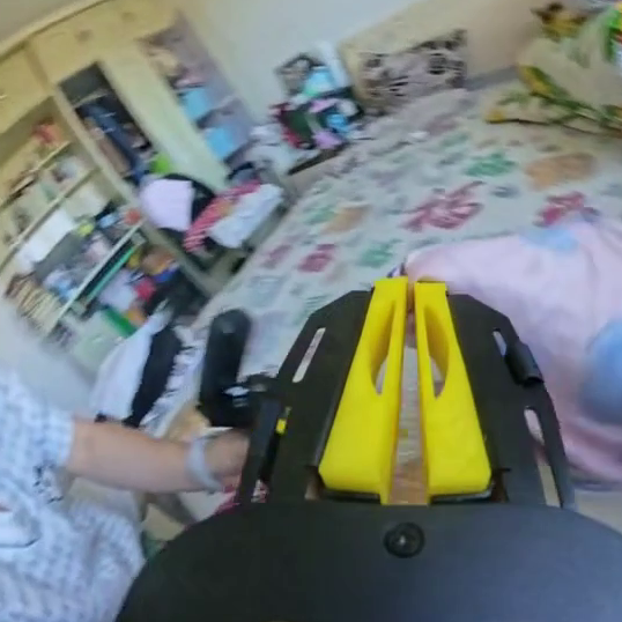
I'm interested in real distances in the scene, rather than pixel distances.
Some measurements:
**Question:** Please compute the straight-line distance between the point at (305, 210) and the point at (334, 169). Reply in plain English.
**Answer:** Taking depth into account, the point at (305, 210) and the point at (334, 169) are 0.352 meters apart.

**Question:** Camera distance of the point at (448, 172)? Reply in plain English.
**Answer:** The point at (448, 172) is at a depth of 0.798 meters.

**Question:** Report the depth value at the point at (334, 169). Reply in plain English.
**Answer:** The picture puts the point at (334, 169) at a depth of 1.476 meters.

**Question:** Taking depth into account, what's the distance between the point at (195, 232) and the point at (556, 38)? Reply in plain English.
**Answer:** The direct distance between the point at (195, 232) and the point at (556, 38) works out to 1.775 meters.

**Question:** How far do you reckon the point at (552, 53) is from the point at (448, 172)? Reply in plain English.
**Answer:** The vector from the point at (552, 53) to the point at (448, 172) has a length of 0.469 meters.

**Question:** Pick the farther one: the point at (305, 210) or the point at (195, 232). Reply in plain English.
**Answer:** Between the point at (305, 210) and the point at (195, 232), the greater distance from the camera belongs to the point at (195, 232).

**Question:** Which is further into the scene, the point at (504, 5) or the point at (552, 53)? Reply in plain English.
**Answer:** Between the point at (552, 53) and the point at (504, 5), the one that lies farther from the camera is the point at (504, 5).

